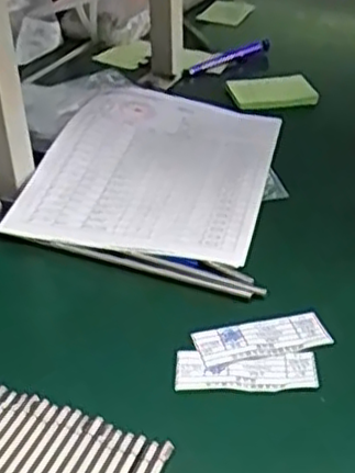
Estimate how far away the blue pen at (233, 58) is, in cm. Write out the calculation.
Edge pixels: (185, 71), (270, 43)
Physical size parallel to the image plane ≈ 11.5 cm
Apparent size = √((270 - 185)² + (71 - 43)²) = 89 px
Focal length ≈ 760 px
Depth = focal length × physical size / apparent size = 760 × 11.5 / 89 = 98.2 cm
